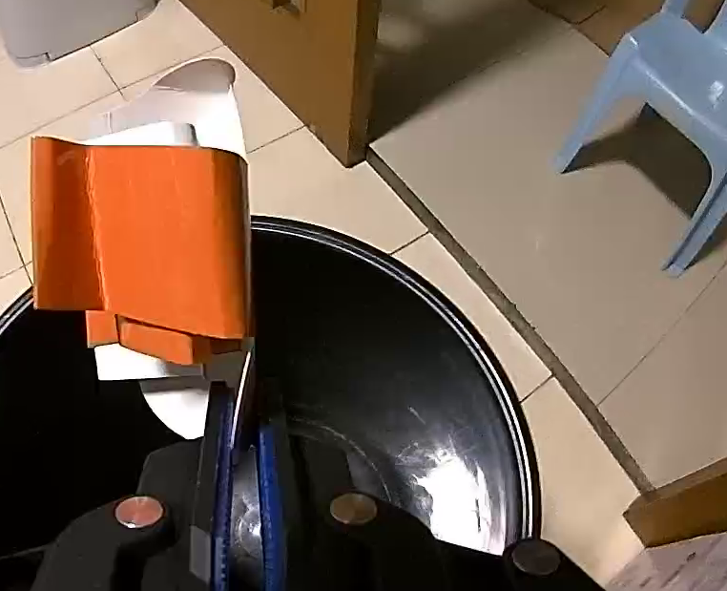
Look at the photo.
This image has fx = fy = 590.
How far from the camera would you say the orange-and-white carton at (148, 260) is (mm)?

90 millimeters

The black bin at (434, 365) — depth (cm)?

21.6 centimeters

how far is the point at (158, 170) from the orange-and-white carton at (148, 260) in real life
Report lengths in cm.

1.5 centimeters

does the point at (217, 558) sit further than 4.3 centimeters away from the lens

yes

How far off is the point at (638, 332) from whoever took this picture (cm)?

84.0 centimeters

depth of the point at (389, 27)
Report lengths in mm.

1127 millimeters

